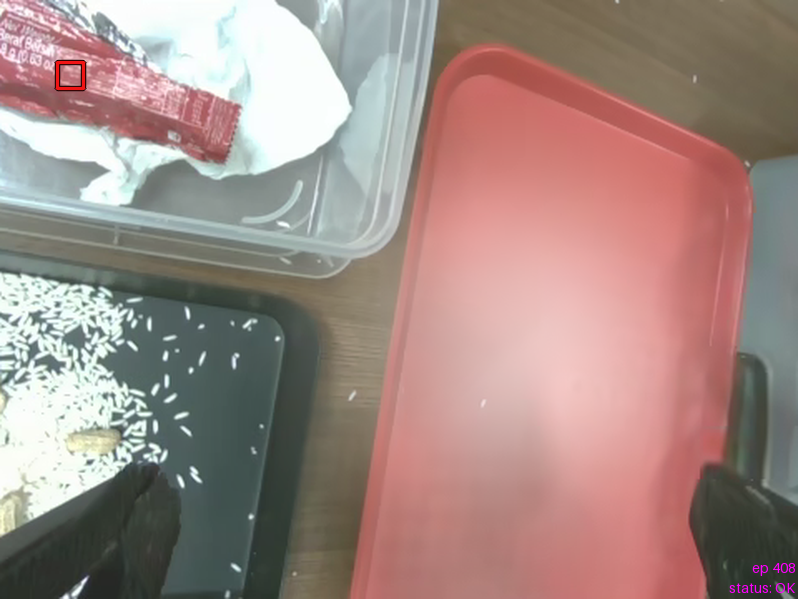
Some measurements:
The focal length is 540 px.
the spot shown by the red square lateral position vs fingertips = left 5.6 inches
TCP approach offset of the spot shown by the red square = 6.2 inches
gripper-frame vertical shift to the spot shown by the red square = up 2.3 inches
